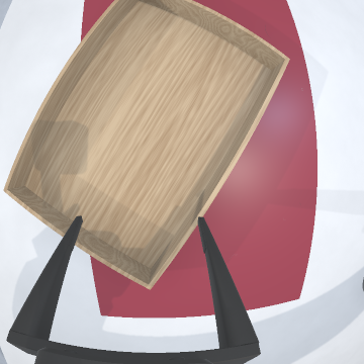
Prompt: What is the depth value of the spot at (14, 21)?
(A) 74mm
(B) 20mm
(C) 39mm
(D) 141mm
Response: D

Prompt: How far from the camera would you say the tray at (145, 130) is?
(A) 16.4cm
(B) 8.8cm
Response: A

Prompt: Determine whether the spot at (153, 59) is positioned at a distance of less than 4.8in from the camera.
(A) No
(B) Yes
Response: A

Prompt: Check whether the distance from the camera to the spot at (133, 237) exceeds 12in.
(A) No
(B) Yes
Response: A

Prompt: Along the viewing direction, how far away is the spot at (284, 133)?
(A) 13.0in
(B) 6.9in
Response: B

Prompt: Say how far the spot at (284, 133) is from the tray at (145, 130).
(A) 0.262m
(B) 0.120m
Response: B

